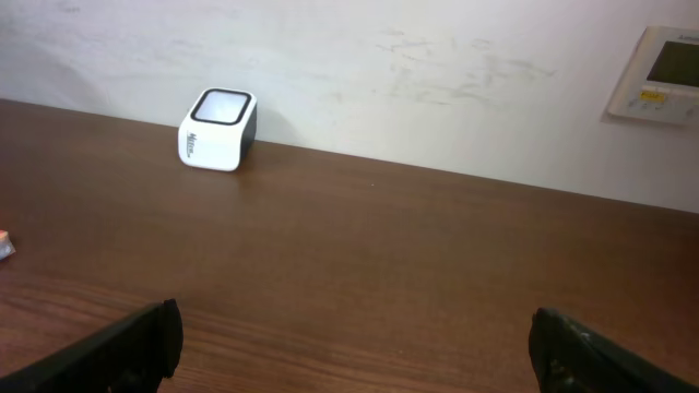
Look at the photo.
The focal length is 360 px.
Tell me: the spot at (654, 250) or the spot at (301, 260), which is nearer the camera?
The spot at (301, 260).
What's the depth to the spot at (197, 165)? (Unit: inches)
Approximately 20.5 in.
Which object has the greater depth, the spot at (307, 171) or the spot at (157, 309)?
The spot at (307, 171).
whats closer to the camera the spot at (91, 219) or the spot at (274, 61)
The spot at (91, 219).
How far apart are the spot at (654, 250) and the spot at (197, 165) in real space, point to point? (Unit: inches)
Approximately 26.1 in.
